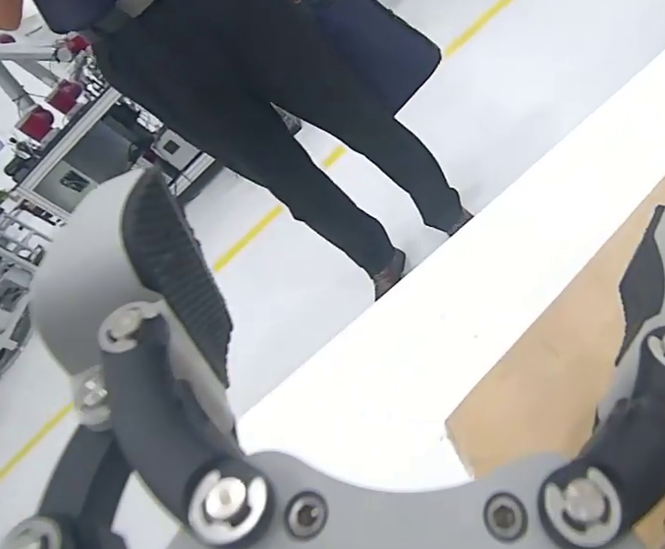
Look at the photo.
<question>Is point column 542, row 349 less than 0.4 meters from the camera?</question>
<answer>Yes</answer>
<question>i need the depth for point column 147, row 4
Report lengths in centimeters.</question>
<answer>About 84.5 centimeters</answer>
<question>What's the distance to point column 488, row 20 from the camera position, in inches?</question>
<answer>About 75.6 inches</answer>
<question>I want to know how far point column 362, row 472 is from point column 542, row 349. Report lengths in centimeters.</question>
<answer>About 31.7 centimeters</answer>
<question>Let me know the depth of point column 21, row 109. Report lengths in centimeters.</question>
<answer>About 322.3 centimeters</answer>
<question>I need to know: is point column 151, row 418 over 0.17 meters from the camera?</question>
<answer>No</answer>
